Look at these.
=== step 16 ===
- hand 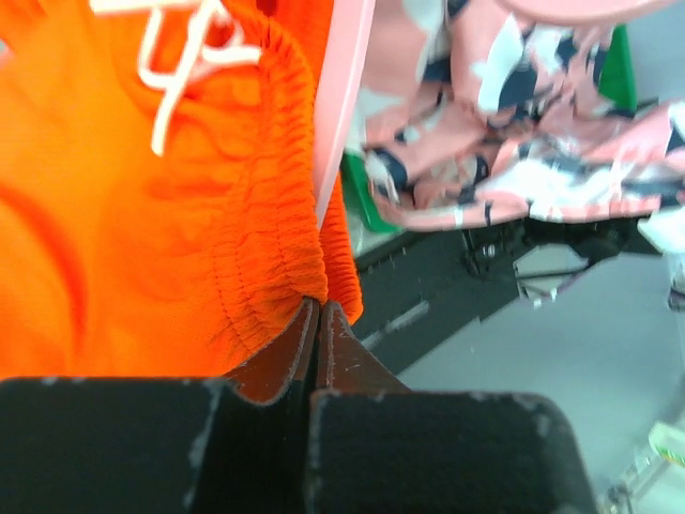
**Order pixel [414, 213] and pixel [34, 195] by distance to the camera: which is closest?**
pixel [34, 195]

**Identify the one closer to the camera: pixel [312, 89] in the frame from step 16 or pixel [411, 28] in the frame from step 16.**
pixel [312, 89] in the frame from step 16

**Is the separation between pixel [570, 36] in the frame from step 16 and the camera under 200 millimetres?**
no

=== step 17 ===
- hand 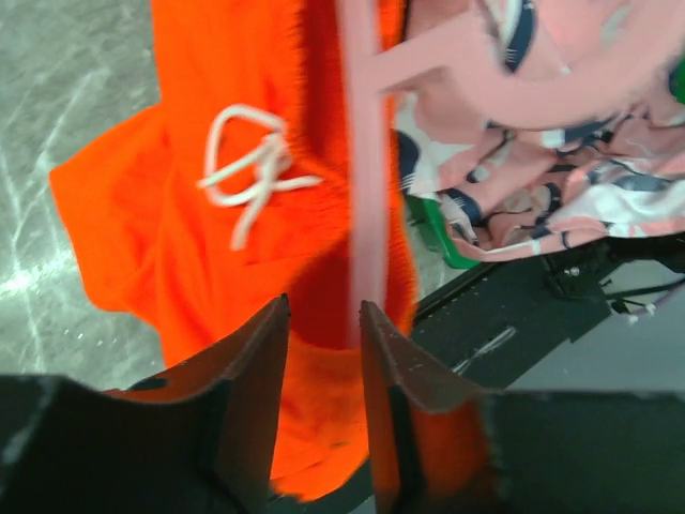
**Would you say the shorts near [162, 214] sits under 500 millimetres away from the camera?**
yes

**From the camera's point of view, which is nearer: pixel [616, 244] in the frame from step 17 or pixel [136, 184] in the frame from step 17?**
pixel [136, 184] in the frame from step 17

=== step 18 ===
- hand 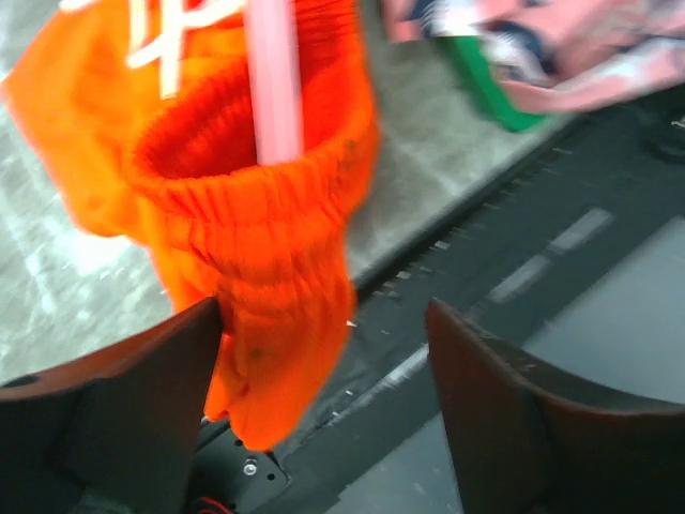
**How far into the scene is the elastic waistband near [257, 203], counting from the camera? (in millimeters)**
109 millimetres

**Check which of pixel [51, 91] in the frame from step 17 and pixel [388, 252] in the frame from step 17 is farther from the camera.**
pixel [51, 91] in the frame from step 17

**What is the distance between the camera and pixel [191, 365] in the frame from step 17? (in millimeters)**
87 millimetres

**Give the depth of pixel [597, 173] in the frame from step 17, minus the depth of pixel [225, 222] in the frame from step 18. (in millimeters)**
235 millimetres

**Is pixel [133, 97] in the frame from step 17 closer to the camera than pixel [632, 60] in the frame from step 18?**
no

